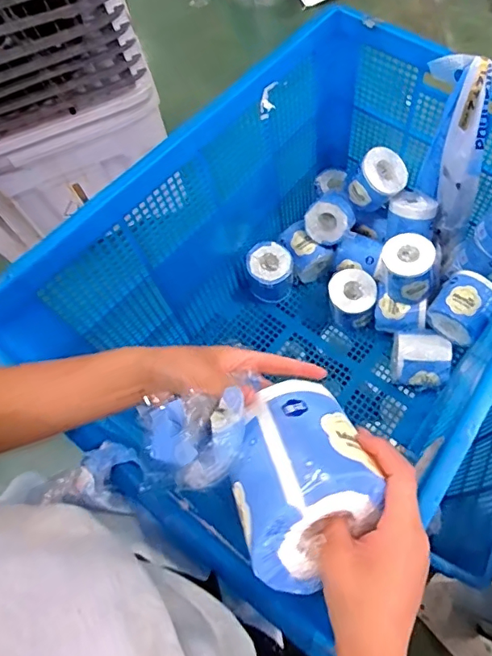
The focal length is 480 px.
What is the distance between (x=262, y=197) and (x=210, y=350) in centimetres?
64.2

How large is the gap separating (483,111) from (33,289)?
2.466 ft

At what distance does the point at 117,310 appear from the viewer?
0.82 meters

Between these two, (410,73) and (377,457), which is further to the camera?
(410,73)

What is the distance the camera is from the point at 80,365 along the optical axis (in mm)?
463

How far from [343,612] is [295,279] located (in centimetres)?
79.9

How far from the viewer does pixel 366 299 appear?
987 mm

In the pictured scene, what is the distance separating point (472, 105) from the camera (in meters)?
0.73

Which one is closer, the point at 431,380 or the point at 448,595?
the point at 431,380

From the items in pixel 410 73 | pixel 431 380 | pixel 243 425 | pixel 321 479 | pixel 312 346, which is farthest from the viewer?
pixel 312 346

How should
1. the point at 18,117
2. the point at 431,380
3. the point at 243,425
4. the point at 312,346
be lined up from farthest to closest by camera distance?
the point at 18,117
the point at 312,346
the point at 431,380
the point at 243,425

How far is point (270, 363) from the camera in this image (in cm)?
45.5

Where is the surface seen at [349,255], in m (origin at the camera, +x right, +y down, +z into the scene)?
(0.241, -0.168, 1.049)

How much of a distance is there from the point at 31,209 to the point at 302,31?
110.3cm

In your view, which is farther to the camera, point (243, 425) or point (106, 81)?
point (106, 81)

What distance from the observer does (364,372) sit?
3.457 feet

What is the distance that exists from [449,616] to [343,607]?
1208 millimetres

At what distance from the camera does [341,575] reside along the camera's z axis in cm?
32.5

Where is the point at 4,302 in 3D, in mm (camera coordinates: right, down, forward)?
(-291, -37, 646)

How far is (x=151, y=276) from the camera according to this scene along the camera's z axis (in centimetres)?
85.0

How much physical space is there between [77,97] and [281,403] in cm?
126.3

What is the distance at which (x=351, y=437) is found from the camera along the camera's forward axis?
13.83 inches

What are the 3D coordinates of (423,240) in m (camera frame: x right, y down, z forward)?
(0.359, -0.176, 0.901)
